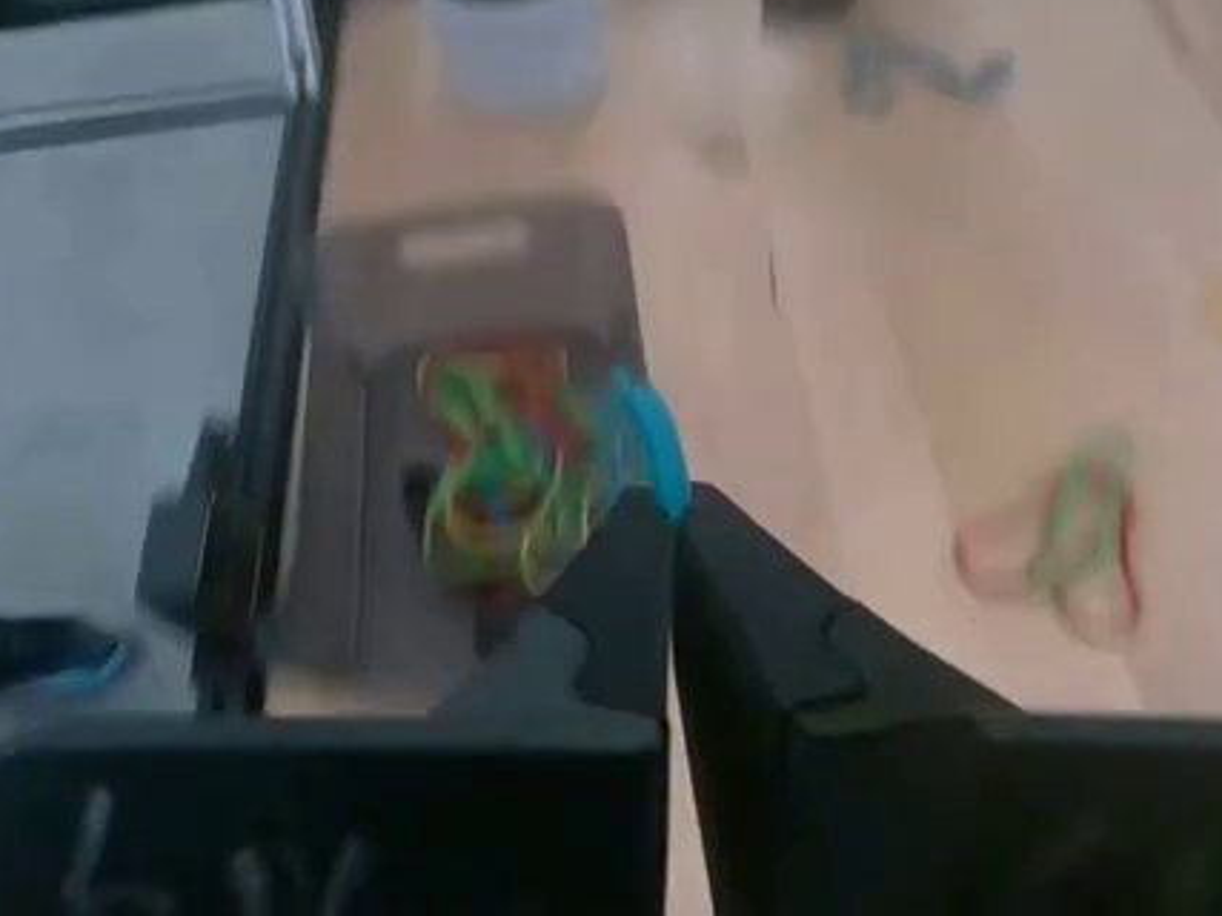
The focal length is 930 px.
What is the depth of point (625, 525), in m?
0.096
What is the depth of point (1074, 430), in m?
0.391
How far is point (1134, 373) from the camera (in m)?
0.402
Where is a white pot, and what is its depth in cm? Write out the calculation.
Location: (522, 41)
Opposite edges: (437, 37), (605, 3)
Size in pixels = √((605 - 437)² + (37 - 3)²) = 171 px
Real size ≈ 9.2 cm
Distance = focal length · real size / size in pixels = 930 · 9.2 / 171 = 50.0 cm
